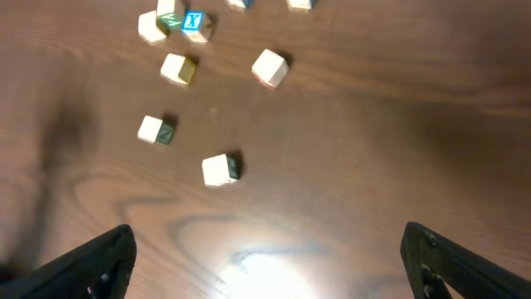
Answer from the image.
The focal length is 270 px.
- Swinging the camera left or right: which one points it more away from the green-edged block at (167, 131)?
A) left B) right
- B
- Pushing it away from the image centre, which direction does the white block at (152, 124) go: right or left?
A) left B) right
- A
- Which vertical rule-of-thirds line is the white block at (152, 124) farther from: left or right?
A) left B) right
- B
